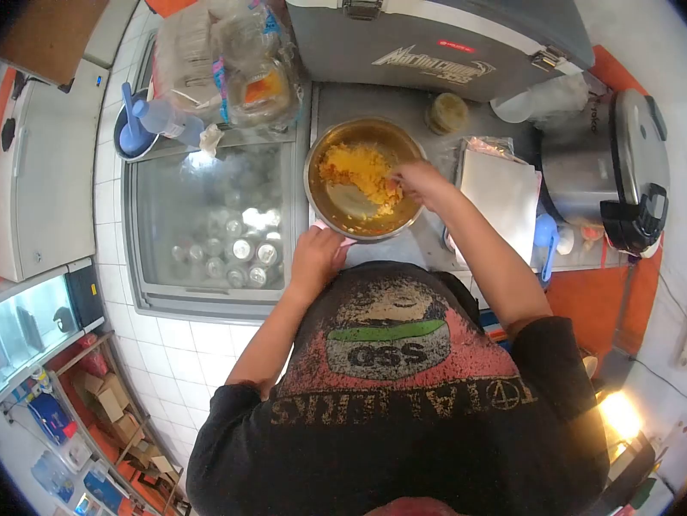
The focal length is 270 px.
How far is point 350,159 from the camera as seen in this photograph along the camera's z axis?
53.2 centimetres

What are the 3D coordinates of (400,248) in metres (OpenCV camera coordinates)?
(0.134, -0.021, 0.609)

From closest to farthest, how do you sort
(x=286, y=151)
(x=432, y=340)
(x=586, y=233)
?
1. (x=432, y=340)
2. (x=286, y=151)
3. (x=586, y=233)

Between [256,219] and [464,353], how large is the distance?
684 millimetres

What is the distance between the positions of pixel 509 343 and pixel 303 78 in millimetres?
661

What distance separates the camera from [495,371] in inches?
7.95

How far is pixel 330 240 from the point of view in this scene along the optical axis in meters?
0.477

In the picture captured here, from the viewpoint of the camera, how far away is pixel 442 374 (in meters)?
0.213

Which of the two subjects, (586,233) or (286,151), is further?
(586,233)

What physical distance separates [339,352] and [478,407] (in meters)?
0.148

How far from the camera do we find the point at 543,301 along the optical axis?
305mm

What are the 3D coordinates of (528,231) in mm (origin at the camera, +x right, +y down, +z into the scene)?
(502, -71, 590)

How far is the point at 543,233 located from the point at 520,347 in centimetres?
53.1

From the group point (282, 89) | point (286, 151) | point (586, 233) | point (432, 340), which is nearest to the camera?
point (432, 340)

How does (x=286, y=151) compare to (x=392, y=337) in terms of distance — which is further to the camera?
(x=286, y=151)

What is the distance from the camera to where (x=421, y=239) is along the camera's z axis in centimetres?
63.2

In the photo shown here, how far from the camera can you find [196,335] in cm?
153.8

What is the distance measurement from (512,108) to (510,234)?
34.5 cm

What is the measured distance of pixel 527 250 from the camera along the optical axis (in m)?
0.603

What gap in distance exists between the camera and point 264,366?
1.436 feet

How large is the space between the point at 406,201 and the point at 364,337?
1.253 feet

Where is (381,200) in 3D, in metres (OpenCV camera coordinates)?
(0.086, -0.128, 0.583)

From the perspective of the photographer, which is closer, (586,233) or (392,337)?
(392,337)
